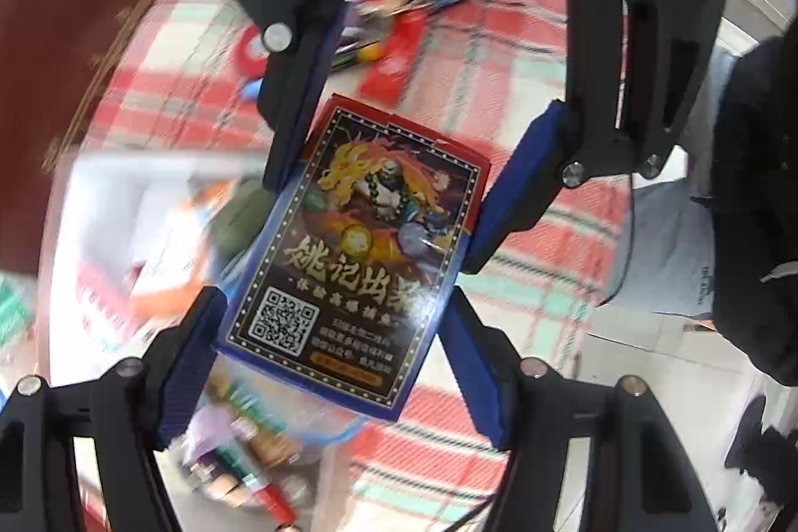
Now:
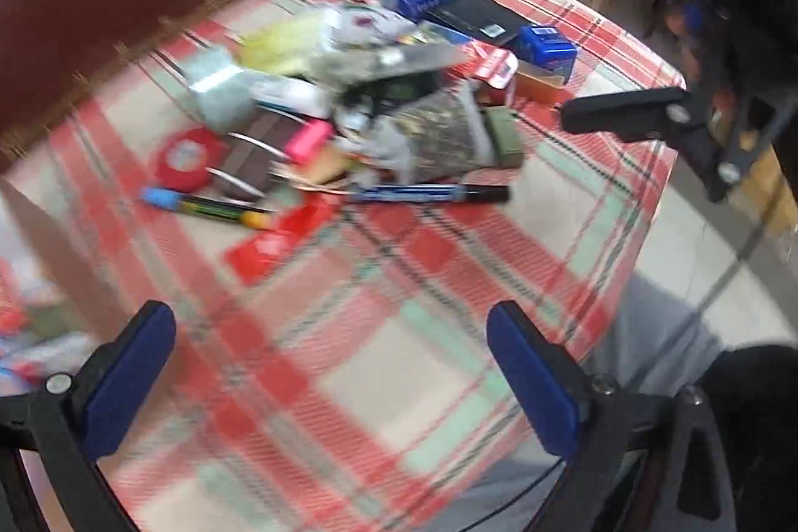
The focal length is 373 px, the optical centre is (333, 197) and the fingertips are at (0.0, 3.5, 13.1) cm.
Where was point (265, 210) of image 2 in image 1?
[372, 42]
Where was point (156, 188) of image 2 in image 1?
[251, 84]
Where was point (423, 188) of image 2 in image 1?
out of view
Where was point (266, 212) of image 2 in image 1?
[374, 42]
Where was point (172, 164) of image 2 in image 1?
[256, 56]
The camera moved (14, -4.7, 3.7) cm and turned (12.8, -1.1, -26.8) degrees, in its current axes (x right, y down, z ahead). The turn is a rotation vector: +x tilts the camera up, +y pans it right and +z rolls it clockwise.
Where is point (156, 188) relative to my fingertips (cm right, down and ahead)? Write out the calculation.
Same point in image 1: (251, 84)
Lens distortion: too large to triangulate
Estimated depth ≈ 32.5 cm
Right of the camera ≈ -16.7 cm
Down from the camera ≈ -0.8 cm
Offset = (right, down, depth) - fingertips = (-16.7, -0.8, 32.5) - (0.0, 3.5, 13.1) = (-16.7, -4.3, 19.4) cm
Would the fingertips close on that exact spot? no
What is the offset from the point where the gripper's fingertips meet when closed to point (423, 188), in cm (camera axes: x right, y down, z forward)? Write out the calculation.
Same point in image 1: out of view, so can't triangulate
Estimated depth ≈ 29.6 cm
Right of the camera ≈ 7.3 cm
Down from the camera ≈ -0.7 cm
Offset = (right, down, depth) - fingertips = (7.3, -0.7, 29.6) - (0.0, 3.5, 13.1) = (7.3, -4.2, 16.5) cm
Would the fingertips close on that exact spot? no
